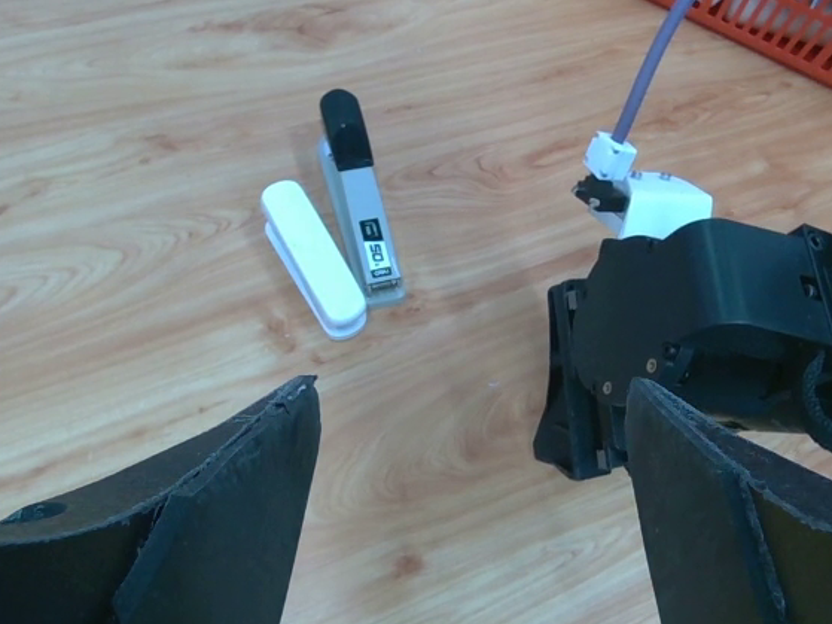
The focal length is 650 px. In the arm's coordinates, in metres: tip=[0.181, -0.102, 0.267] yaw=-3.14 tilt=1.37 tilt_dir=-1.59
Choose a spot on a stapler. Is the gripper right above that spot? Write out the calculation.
Stapler: pixel (360, 203)
Going straight down, the gripper lands at: (414, 544)
Offset right in the image ≈ -0.048 m
Offset up in the image ≈ 0.207 m
Image right, in the arm's axes = (cos(yaw), sin(yaw)) = (cos(-3.14), sin(-3.14)) = (-1.000, -0.002)
Image up, in the arm's axes = (-sin(yaw), cos(yaw)) = (0.002, -1.000)
Move = offset right × image right + offset up × image up = -0.048 × (-1.000, -0.002) + 0.207 × (0.002, -1.000) = (0.048, -0.207) m
Goal = tip + move = (0.181, -0.102) + (0.048, -0.207) = (0.229, -0.309) m
Length of the move = √(0.048² + (-0.207)²) = 0.212 m
Lined up (within 0.02 m)? 0.212 ≥ 0.02, so no
